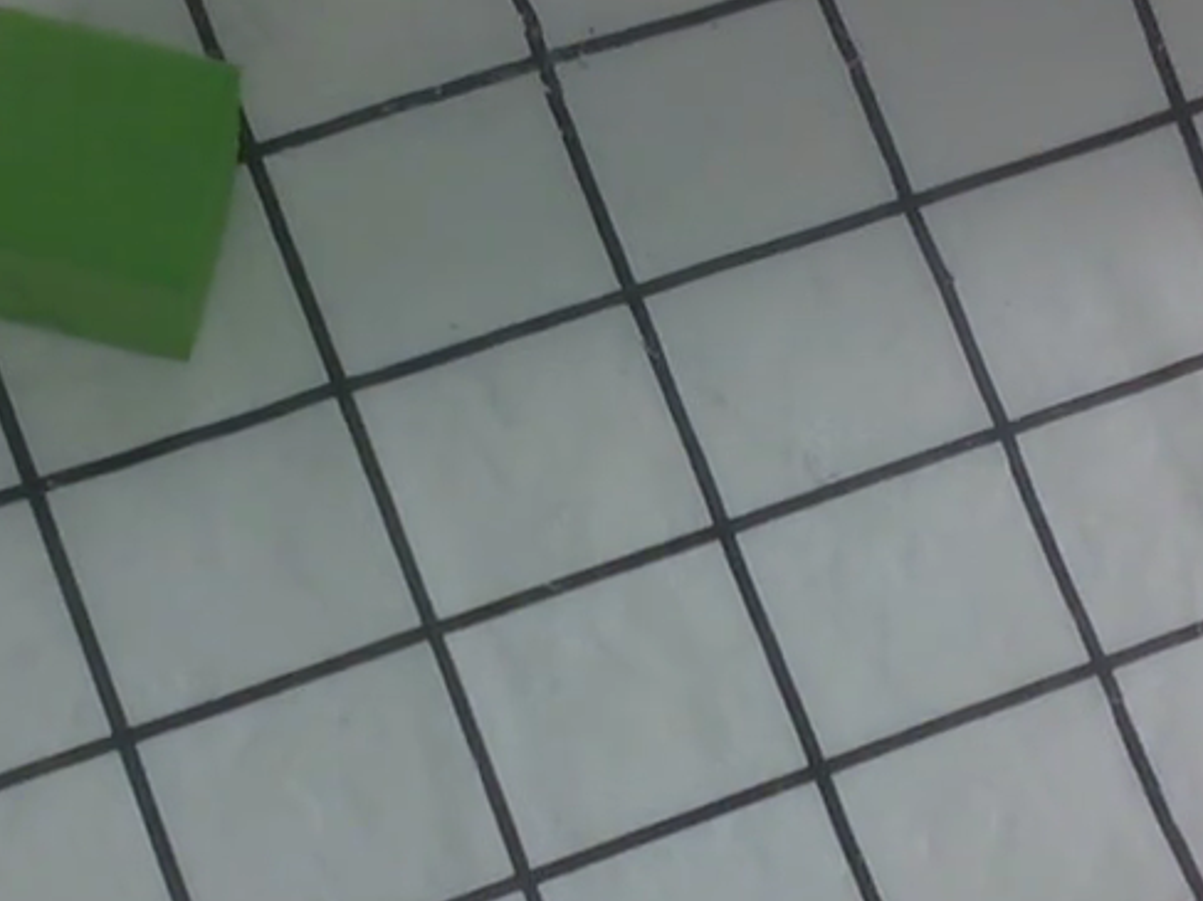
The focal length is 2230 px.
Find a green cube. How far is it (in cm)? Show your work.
Position in the image: (77, 225)
Endpoints: (52, 327), (126, 37)
Size in pixels = sqrt((126 - 52)^2 + (327 - 37)^2) = 299 px
Physical size ≈ 4.4 cm
Distance from the camera = focal length * physical size / size in pixels = 2230 * 4.4 / 299 = 32.8 cm
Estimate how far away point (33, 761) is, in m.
0.326
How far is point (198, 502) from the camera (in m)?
0.336
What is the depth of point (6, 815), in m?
0.324
